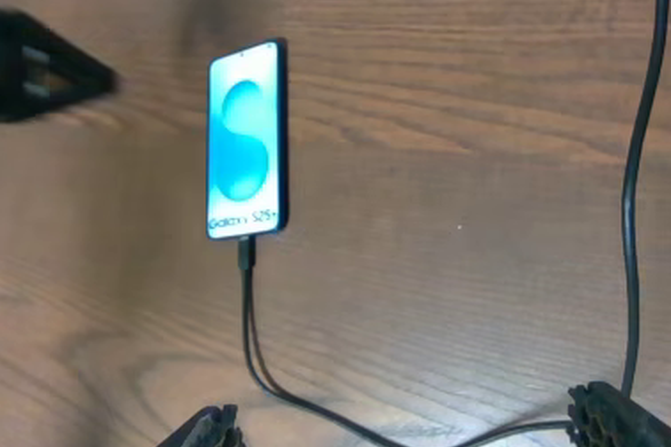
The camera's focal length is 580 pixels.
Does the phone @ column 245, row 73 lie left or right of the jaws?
I'm going with left.
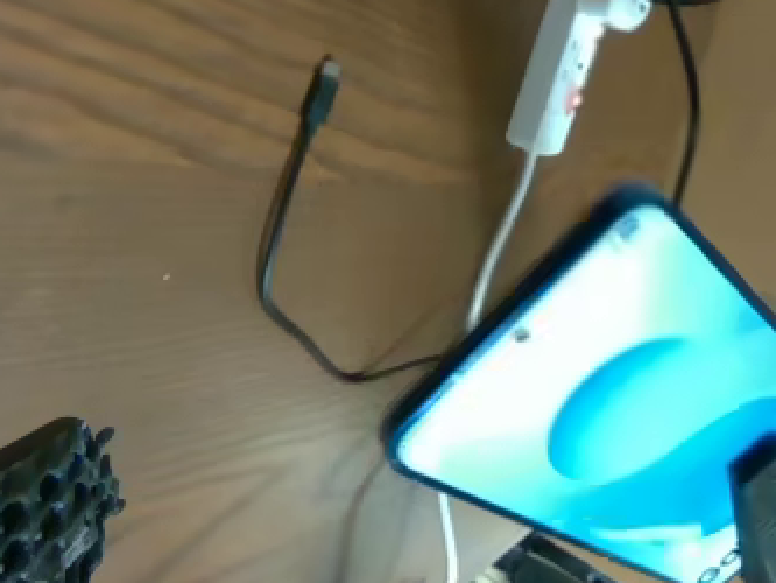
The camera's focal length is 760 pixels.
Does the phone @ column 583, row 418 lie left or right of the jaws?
I'm going with right.
